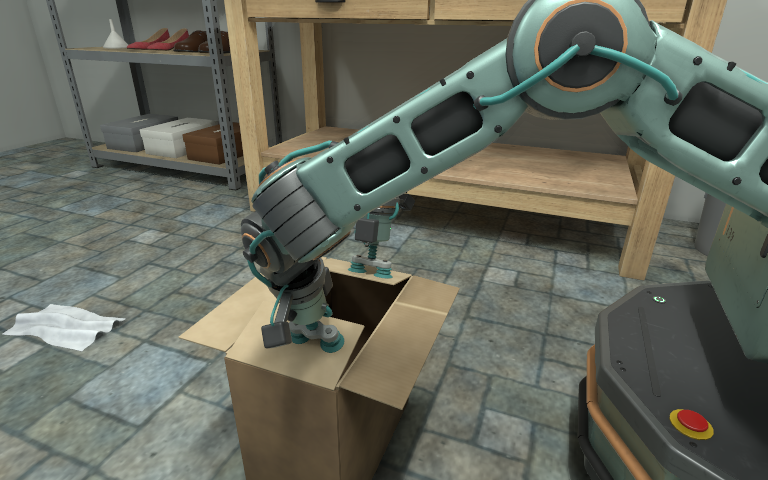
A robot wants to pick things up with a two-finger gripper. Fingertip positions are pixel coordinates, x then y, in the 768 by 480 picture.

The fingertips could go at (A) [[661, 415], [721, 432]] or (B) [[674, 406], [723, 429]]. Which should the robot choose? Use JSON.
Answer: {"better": "A", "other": "slips"}

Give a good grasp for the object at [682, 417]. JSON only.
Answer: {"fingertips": [[667, 413], [716, 436]]}

